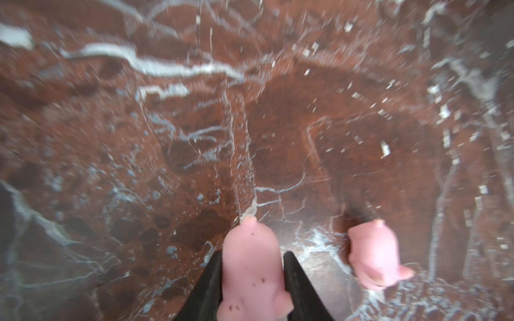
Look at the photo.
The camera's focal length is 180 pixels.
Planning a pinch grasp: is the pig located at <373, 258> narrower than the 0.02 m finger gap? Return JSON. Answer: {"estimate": false}
